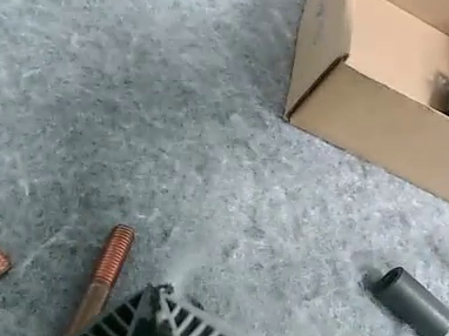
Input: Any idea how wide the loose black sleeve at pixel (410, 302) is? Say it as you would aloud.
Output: Eighteen millimetres
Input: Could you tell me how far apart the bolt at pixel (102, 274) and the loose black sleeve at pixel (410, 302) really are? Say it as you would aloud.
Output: One hundred forty-two millimetres
